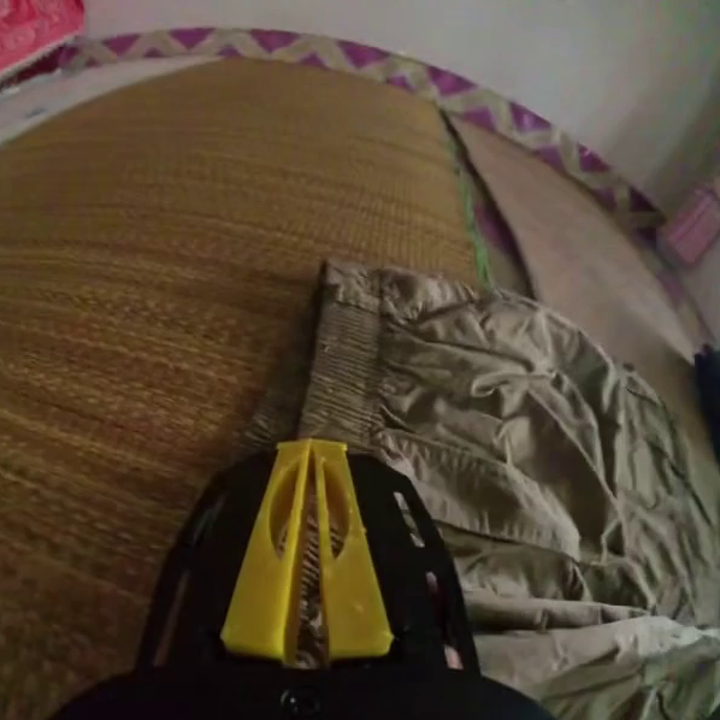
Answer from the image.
1. Tell me how far it is between the surface at (485, 336) and the surface at (474, 198). Report lengths in centimetres. Digits only.
45
2. please estimate depth for the surface at (193, 284)
Report lengths in centimetres. Digits only.
25
3. Measure the straight-line distance from the surface at (254, 312) to the surface at (193, 284). Report lengths in centimetres. Digits only.
6
4. Check: the surface at (254, 312) nearer than 50 cm to camera?
yes
